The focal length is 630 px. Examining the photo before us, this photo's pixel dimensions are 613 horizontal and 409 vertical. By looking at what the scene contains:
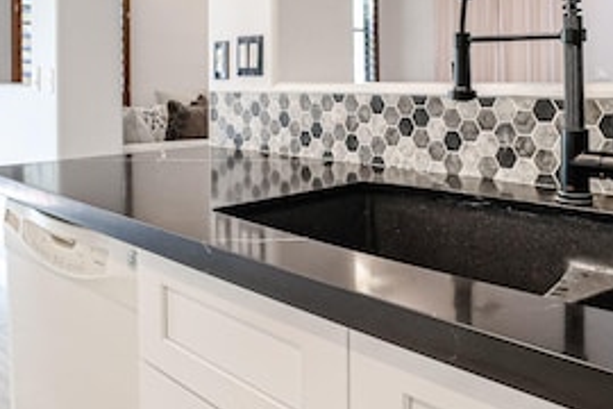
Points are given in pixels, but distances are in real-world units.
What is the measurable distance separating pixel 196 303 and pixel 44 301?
609mm

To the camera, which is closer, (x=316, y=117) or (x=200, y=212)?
(x=200, y=212)

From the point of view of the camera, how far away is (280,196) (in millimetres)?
1164

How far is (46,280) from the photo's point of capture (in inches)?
55.4

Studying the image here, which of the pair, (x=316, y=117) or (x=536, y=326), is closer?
(x=536, y=326)

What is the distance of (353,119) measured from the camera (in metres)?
1.50

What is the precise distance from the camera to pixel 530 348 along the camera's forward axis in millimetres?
541

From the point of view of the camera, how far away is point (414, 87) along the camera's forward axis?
4.52 feet

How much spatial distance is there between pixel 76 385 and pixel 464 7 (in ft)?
3.65

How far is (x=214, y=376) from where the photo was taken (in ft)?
3.16

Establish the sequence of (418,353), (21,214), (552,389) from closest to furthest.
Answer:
1. (552,389)
2. (418,353)
3. (21,214)

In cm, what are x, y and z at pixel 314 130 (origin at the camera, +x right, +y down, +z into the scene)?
(2, -20, 160)

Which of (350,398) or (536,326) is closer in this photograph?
(536,326)

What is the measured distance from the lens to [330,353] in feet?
2.51

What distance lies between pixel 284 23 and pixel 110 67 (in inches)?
56.9

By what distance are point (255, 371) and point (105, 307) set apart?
1.49ft

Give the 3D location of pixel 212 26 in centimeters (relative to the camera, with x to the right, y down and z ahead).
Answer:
(-29, -55, 186)

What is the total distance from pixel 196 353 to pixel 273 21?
964 mm

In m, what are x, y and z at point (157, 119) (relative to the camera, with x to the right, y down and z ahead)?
(-1.11, -0.66, 4.68)

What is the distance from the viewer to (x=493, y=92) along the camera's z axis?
48.5 inches

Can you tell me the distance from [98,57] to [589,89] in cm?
227

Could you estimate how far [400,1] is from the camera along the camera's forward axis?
7.52 meters

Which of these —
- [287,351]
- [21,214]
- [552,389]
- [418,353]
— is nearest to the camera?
[552,389]
